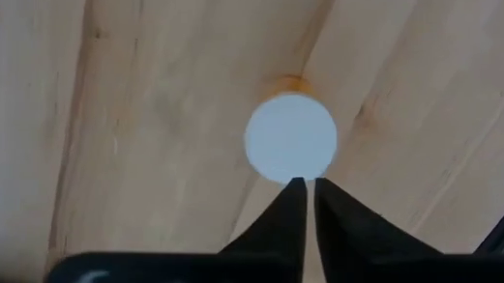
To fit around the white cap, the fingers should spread 4.4 centimeters.
